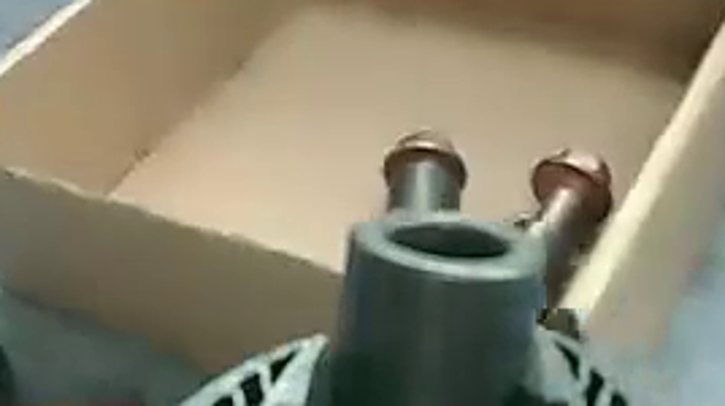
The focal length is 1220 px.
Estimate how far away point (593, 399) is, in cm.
11.6
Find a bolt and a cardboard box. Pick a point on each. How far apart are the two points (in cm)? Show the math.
Bolt: at (420, 169), depth ≈ 28.9 cm
Cardboard box: at (163, 163), depth ≈ 32.4 cm
Difference in the image plane ≈ 7.0 cm
Depth difference = 32.4 − 28.9 = 3.5 cm
Straight-line distance = √(difference in the image plane² + depth difference²) = √(7.0² + 3.5²) = 7.8 cm
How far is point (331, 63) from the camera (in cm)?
35.5
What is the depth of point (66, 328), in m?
0.282
